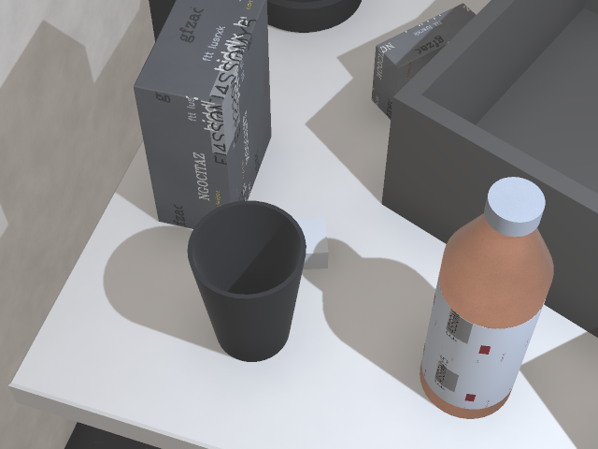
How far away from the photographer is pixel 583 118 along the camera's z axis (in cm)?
83.5

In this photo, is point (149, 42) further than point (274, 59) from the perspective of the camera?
Yes

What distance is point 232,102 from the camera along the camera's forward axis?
0.674 metres

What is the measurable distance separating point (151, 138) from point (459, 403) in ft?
0.886

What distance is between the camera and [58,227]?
45.32 inches

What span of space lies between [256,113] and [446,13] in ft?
0.605

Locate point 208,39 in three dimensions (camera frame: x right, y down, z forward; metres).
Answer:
(-0.060, -0.123, 0.681)

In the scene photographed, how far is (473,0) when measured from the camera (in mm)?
921

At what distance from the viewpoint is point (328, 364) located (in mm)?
707

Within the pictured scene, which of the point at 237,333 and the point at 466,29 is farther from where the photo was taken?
the point at 466,29

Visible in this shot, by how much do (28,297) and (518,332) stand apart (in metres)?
0.677

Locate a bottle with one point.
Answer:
(487, 303)

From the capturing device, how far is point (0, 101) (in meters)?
0.951

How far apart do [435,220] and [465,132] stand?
10.0cm

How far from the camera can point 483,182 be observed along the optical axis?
68.8 centimetres

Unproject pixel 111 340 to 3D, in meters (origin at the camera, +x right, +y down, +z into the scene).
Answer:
(-0.131, 0.081, 0.718)

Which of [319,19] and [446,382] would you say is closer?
[446,382]

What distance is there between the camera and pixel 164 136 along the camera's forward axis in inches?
27.17
